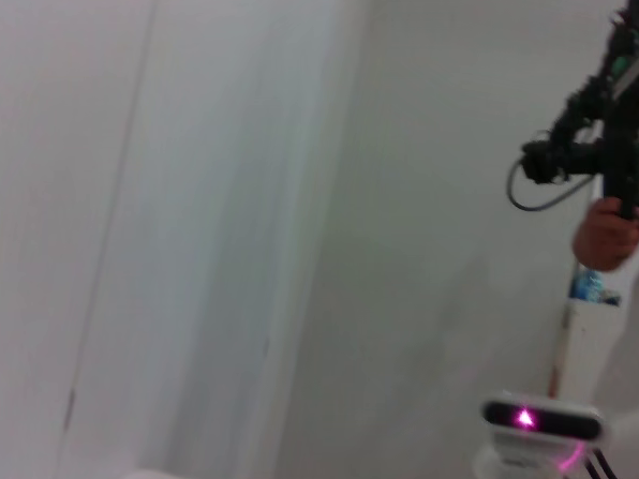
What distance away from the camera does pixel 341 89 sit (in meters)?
1.838

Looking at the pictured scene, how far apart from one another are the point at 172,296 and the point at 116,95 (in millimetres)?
331

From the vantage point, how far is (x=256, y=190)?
1.249 metres

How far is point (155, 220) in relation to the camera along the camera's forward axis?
854mm

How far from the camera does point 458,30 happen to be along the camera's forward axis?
1.958 m

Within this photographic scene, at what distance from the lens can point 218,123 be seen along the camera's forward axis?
1.005 meters

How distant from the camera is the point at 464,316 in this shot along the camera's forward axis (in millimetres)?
1911

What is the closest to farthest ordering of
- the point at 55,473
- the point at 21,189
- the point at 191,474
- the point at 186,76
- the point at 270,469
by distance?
the point at 21,189 → the point at 55,473 → the point at 186,76 → the point at 191,474 → the point at 270,469

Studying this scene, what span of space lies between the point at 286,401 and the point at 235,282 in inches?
31.32

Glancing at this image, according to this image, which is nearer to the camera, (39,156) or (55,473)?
(39,156)

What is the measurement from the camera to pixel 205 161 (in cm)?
98.2

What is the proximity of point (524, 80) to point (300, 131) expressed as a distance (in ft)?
2.656

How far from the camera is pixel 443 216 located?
1.935 metres

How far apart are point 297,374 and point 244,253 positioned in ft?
2.643

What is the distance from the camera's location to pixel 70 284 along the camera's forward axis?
2.256 ft

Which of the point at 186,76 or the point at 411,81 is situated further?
the point at 411,81

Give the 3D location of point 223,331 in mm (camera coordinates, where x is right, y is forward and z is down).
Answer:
(-179, 1214, 172)

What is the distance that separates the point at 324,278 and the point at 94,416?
1217 mm

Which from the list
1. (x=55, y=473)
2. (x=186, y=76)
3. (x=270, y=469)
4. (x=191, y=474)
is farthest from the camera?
(x=270, y=469)

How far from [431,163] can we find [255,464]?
3.226 feet

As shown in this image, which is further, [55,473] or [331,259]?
[331,259]

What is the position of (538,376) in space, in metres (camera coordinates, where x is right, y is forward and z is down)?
(0.626, 1.878, 0.393)

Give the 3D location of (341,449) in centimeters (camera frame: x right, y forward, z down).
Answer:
(6.5, 193.4, 62.4)
